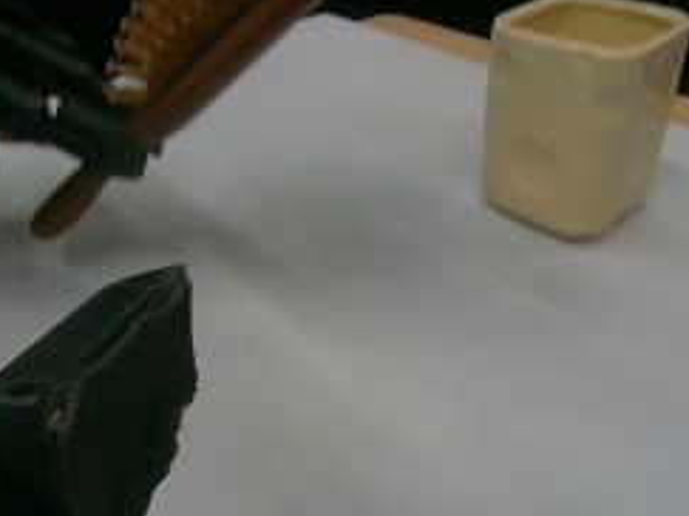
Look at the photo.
the spot at <497, 174> distance to camera	13.7 in.
spatial distance the spot at <239, 46> to the spot at <378, 511>	7.2 in.
depth reading for the spot at <307, 185>	16.1 in.
the spot at <628, 293>–the spot at <681, 134> distance	7.5 in.
